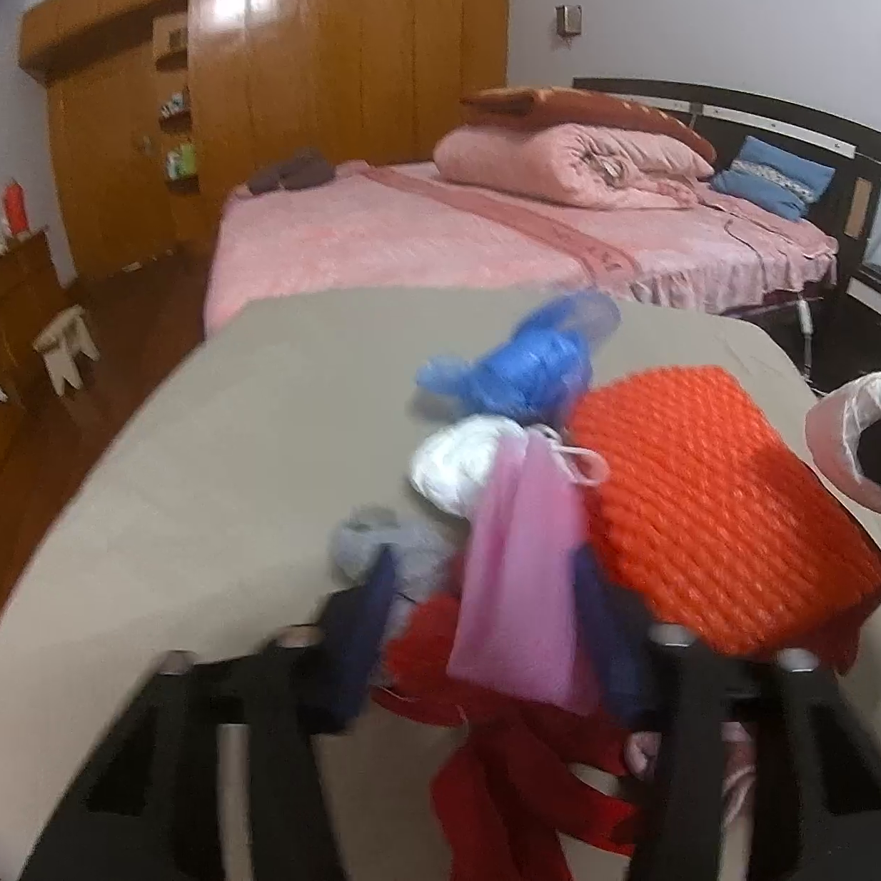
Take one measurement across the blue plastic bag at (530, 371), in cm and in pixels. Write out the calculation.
Real span ≈ 4.9 cm
Opposite edges: (511, 333), (558, 426)
Apparent span = √((558 − 511)² + (426 − 333)²) = 104 px
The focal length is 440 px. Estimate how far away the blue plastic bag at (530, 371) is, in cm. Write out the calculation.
Depth = focal length × real span / apparent span = 440 × 4.9 / 104 = 20.7 cm
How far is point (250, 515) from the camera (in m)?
0.20
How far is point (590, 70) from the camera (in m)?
1.90
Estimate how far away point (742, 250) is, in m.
0.91
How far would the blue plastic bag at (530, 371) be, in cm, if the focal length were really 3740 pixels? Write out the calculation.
Depth = focal length × real span / apparent span = 3740 × 4.9 / 104 = 176.2 cm
